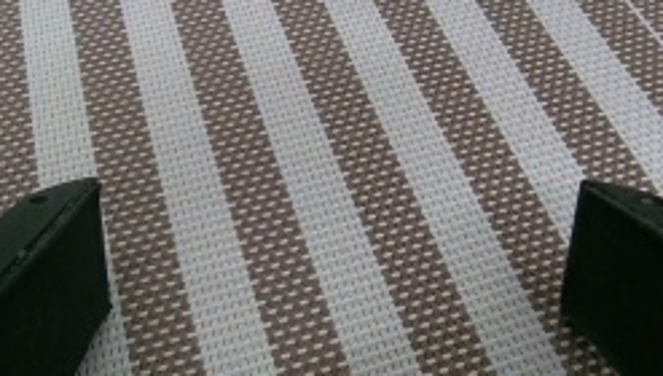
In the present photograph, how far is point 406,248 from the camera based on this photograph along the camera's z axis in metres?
0.107

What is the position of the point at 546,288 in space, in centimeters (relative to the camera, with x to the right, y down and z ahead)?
(3.7, 1.8, 10.5)

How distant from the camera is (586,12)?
138 mm

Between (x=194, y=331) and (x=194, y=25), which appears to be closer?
(x=194, y=331)

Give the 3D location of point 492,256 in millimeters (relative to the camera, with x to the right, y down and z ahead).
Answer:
(29, 12, 107)

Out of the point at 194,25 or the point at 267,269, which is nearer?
the point at 267,269

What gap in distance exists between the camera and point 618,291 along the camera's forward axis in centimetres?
8.1

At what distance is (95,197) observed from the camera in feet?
0.276

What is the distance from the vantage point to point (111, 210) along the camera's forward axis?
0.106 m

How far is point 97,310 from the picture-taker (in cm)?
9.3

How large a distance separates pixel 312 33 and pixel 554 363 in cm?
8.1

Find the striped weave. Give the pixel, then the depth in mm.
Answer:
(318, 192), 111 mm

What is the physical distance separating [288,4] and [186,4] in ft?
0.077

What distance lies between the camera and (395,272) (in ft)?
0.342

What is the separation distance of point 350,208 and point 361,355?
1.07 inches

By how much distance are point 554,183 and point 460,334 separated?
0.036 m

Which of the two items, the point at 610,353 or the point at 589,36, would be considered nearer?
the point at 610,353

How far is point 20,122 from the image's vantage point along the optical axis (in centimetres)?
11.3
